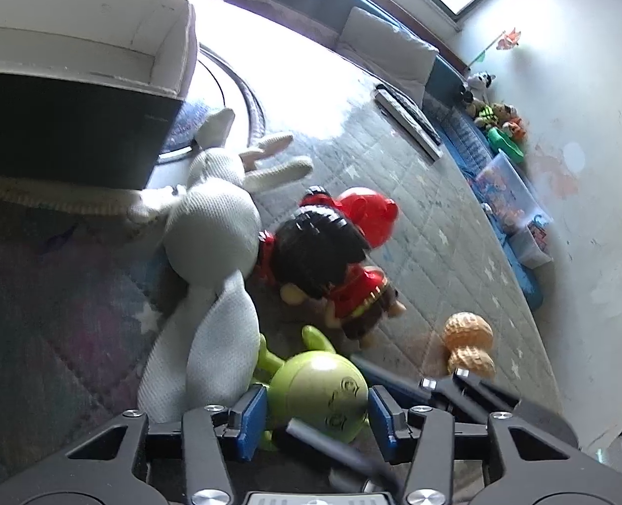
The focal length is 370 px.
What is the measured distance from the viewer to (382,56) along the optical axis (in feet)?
5.877

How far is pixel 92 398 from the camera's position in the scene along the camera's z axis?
131 millimetres

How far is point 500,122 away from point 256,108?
7.428 feet

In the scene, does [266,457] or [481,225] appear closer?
[266,457]

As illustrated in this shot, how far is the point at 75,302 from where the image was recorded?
0.149m

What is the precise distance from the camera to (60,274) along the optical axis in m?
0.151

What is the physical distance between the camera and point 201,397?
0.137m

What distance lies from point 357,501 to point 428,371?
0.789 feet

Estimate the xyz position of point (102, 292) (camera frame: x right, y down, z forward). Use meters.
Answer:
(-0.103, 0.017, 0.161)

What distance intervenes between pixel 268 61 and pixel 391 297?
367 millimetres

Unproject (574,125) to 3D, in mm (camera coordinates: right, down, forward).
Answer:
(1542, -823, 1700)

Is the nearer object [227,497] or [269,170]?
[227,497]

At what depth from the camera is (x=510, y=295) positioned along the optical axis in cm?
49.2

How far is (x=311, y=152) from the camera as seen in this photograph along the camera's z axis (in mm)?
353

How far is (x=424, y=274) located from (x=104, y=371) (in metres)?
0.298

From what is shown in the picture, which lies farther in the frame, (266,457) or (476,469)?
(476,469)

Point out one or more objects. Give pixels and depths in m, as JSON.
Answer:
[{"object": "tabletop", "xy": [441, 263], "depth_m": 0.391}, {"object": "white rabbit", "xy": [212, 253], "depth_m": 0.168}]

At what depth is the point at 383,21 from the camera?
1721mm
